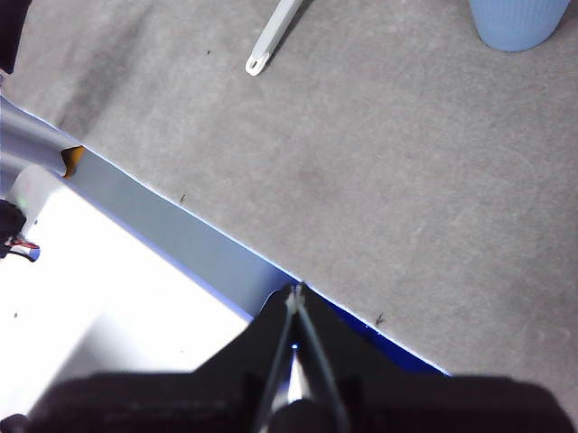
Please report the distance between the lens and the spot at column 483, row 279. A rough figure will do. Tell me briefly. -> The estimated depth of the spot at column 483, row 279 from the camera is 11 inches.
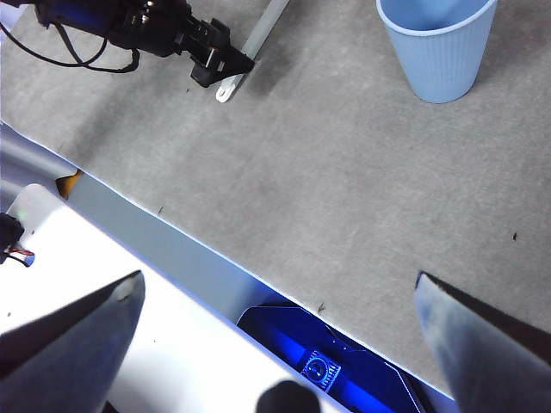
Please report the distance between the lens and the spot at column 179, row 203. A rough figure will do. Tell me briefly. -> The estimated depth of the spot at column 179, row 203 from the camera is 17 inches.
